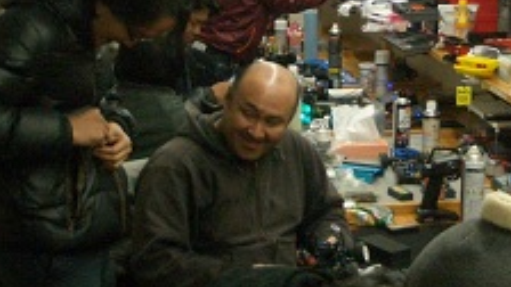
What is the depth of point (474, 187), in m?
3.05
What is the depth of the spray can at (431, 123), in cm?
430.8
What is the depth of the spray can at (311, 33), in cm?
550.0
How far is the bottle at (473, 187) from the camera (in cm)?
308.0
